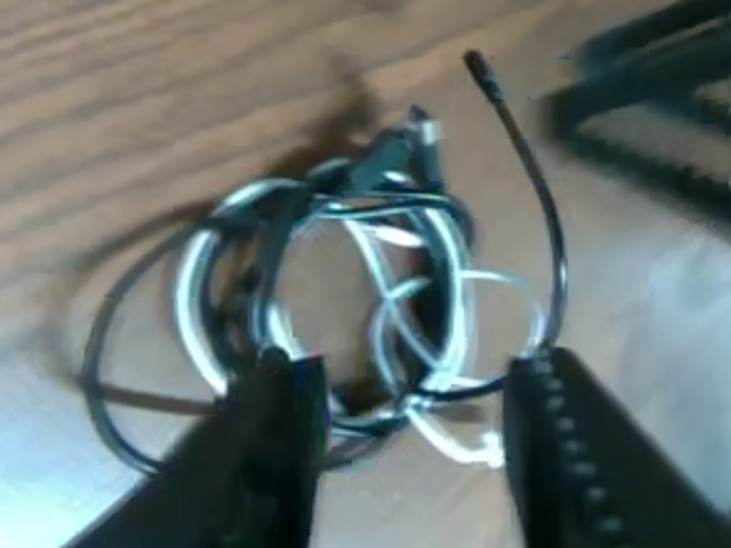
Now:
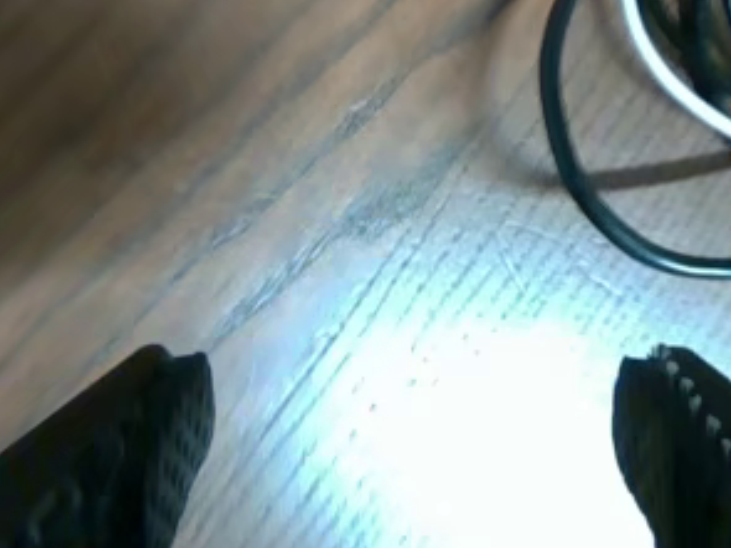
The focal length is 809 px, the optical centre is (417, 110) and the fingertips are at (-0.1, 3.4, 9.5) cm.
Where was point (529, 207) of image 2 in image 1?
[62, 398]
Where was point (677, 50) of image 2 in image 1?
[208, 326]
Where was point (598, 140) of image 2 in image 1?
[131, 366]
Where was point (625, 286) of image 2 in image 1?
[109, 479]
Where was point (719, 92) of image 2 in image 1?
[226, 362]
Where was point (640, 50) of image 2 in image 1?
[179, 320]
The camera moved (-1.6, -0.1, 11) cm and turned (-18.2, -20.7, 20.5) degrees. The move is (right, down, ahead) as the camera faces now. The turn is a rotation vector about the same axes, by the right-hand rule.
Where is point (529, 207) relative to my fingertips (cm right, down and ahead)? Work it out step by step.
Same point in image 1: (62, 398)
Lens distortion: small
Without the rotation = (62, 398) rotated by (18.2, 20.7, -20.5) degrees = (446, 165)
Shift in x = 446 - 529 = -83 px
Pixels from centre = 446 - 417 = 29 px
Depth = (focal length * move right - pixels from centre * move ahead) / shift = (809 * (-1.6) - 29 * 11) / (-83) = (-1294.4 - 319) / (-83) = -1613.4 / (-83) = 19.4 cm
Right of the camera = (x - centre x) * depth / focal length = (529 - 417) * 19.4 / 809 = 2.7 cm
Down from the camera = (y - centre y) * depth / focal length = (207 - 110) * 19.4 / 809 = 2.3 cm
Offset = (right, down, depth) - fingertips = (2.7, 2.3, 19.4) - (-0.1, 3.4, 9.5) = (2.8, -1.1, 9.9) cm
If I closed now, would that point be between the fingertips? no
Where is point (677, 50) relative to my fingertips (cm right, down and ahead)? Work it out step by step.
Same point in image 1: (208, 326)
Lens distortion: small
Without the rotation = (208, 326) rotated by (18.2, 20.7, -20.5) degrees = (543, 70)
Shift in x = 543 - 677 = -134 px
Pixels from centre = 543 - 417 = 126 px
Depth = (focal length * move right - pixels from centre * move ahead) / shift = (809 * (-1.6) - 126 * 11) / (-134) = (-1294.4 - 1386) / (-134) = -2680.4 / (-134) = 20.0 cm
Right of the camera = (x - centre x) * depth / focal length = (677 - 417) * 20.0 / 809 = 6.4 cm
Down from the camera = (y - centre y) * depth / focal length = (50 - 110) * 20.0 / 809 = -1.5 cm
Offset = (right, down, depth) - fingertips = (6.4, -1.5, 20.0) - (-0.1, 3.4, 9.5) = (6.5, -4.9, 10.5) cm
If I closed now, would that point be between the fingertips? no
